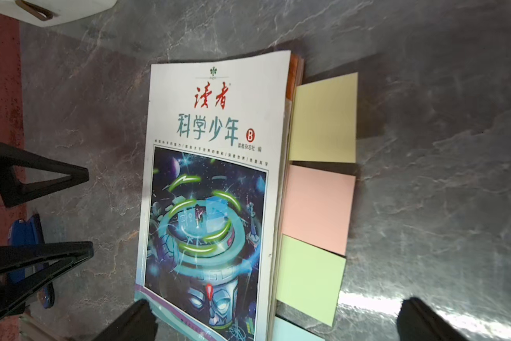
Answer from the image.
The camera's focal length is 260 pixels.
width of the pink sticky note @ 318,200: 5.2 cm
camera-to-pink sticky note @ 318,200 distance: 19.7 cm
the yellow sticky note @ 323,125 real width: 4.9 cm
